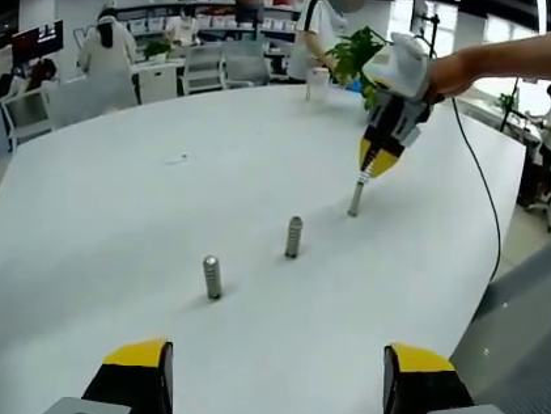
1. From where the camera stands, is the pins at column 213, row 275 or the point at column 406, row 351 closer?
The point at column 406, row 351
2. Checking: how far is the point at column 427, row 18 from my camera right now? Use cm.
~164.4 cm
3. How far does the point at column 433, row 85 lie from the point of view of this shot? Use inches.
~11.9 in
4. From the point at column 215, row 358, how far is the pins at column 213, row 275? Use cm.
~8.2 cm
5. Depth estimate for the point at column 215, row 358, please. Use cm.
~22.8 cm
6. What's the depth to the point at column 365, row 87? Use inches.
~30.4 in
